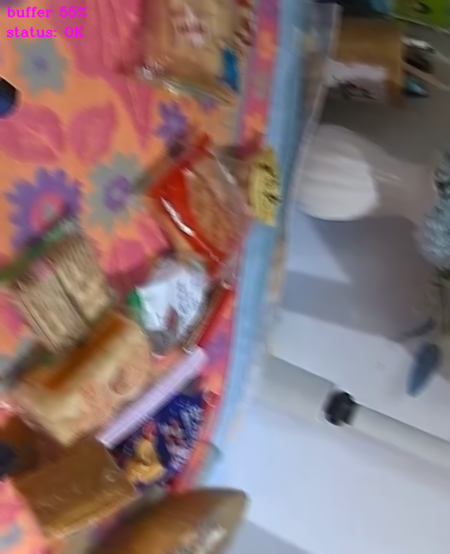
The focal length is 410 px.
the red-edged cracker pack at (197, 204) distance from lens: 24 cm.
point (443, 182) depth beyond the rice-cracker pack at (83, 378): 13 cm.
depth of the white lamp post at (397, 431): 38 cm.
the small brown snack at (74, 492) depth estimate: 18 cm.
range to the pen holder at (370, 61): 34 cm.
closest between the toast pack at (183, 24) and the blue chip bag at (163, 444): The toast pack.
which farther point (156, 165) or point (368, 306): Point (368, 306).
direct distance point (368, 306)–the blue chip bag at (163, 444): 29 cm.
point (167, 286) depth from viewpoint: 25 cm.
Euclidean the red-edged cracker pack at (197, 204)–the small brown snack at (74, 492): 17 cm.
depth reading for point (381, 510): 46 cm.
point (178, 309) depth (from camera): 27 cm.
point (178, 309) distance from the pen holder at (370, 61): 30 cm.
